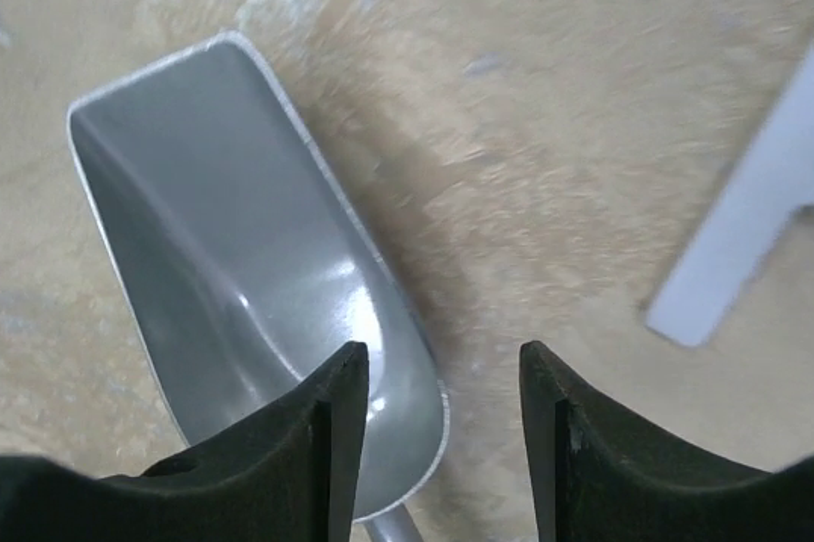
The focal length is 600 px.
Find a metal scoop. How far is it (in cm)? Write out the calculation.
Position in the image: (250, 267)
Edge pixels: (175, 417), (407, 306)
Size in the image = √((407 - 175)² + (417 - 306)²) = 257 px
True size ≈ 8.0 cm
Depth = focal length × true size / size in the image = 600 × 8.0 / 257 = 18.7 cm
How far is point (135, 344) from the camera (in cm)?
20.8
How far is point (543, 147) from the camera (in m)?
0.179
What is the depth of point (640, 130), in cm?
17.6
